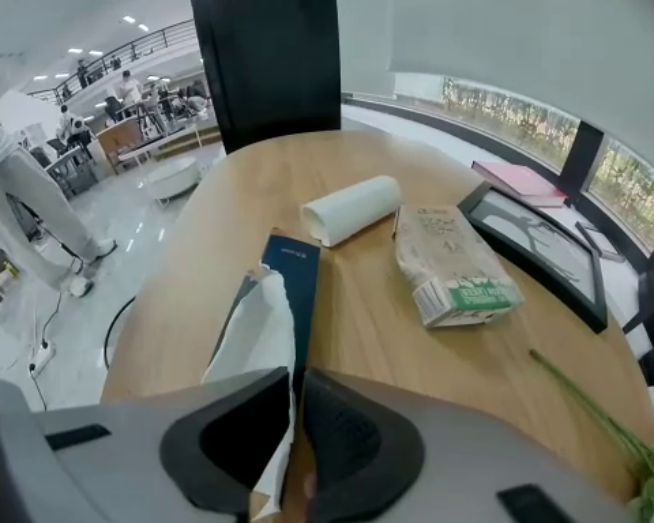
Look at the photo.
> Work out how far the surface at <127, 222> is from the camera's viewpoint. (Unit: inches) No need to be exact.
Around 44 inches.
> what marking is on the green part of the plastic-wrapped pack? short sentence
It has the word GREEN printed in white letters.
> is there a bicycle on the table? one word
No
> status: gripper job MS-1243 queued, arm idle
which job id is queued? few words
Job MS-1243
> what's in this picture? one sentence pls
A gripper reaches over a wooden table holding several household items, with a large open indoor space in the background.
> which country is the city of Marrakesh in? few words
Morocco
